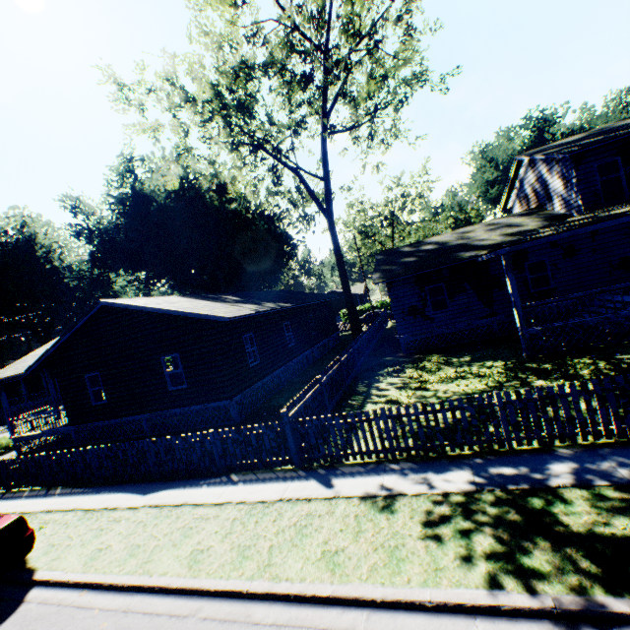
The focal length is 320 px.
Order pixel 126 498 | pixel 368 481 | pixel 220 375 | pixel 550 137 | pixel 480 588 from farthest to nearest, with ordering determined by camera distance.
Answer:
1. pixel 550 137
2. pixel 220 375
3. pixel 126 498
4. pixel 368 481
5. pixel 480 588

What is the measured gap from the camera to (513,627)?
354cm

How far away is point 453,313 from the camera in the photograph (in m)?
17.7

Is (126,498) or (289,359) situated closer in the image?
(126,498)

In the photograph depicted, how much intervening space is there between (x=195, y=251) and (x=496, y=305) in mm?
28382

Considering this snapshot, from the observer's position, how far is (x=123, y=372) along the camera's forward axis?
15.2 metres

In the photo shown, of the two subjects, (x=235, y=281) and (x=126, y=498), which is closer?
(x=126, y=498)

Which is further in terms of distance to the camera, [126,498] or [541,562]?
[126,498]

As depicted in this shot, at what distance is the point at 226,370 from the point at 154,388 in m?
3.98

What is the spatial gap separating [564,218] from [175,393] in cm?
2141

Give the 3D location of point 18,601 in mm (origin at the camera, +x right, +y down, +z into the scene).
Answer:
(-5624, 5437, 5969)

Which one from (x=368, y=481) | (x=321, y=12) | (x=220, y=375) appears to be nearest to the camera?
(x=368, y=481)

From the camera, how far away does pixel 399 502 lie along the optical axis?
5879 mm

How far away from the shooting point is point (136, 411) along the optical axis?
15.2 meters

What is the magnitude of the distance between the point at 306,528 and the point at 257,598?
1.34m

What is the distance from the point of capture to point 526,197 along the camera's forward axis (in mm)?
21688

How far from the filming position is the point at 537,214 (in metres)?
18.8

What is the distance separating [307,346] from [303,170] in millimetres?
13911

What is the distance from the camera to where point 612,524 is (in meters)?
4.36

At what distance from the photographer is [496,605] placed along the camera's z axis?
371 centimetres

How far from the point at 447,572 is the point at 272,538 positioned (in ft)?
9.99

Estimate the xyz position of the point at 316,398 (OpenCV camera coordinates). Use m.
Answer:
(0.05, 2.83, 10.71)

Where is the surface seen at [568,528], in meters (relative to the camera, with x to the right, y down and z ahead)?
(3.60, 3.02, 4.47)
